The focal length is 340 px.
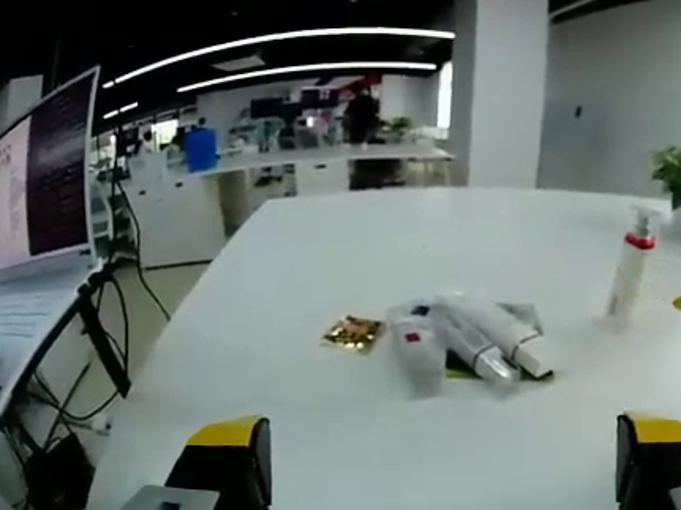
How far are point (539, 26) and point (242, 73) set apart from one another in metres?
4.854

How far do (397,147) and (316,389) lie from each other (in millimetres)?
3090

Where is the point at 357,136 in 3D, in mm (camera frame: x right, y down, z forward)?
(158, -1469, 4001)

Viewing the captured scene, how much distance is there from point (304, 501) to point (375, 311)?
0.901 ft

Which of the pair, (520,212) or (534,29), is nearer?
(520,212)

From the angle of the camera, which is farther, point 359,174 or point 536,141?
point 359,174

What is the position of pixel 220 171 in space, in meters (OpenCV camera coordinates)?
(-0.985, -0.653, 2.491)

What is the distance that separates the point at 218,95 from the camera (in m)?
5.336

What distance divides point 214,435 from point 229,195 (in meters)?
3.193

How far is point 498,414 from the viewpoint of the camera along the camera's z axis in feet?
0.826

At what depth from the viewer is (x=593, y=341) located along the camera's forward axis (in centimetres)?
31.1

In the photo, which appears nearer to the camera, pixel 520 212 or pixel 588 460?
pixel 588 460

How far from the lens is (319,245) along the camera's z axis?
0.694 meters

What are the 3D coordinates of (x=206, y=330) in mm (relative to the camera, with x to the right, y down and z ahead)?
(-196, 100, 439)

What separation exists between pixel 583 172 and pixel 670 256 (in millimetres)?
2603

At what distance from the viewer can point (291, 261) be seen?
2.076 ft

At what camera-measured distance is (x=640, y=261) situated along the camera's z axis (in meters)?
0.283

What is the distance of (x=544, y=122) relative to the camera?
2.993 meters

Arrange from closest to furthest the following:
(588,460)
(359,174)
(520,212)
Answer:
(588,460), (520,212), (359,174)

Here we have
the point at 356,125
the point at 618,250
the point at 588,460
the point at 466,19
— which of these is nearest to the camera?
the point at 588,460

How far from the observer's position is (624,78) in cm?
175.2

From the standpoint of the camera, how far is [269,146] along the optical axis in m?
4.380

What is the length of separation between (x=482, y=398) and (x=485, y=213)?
2.191 feet
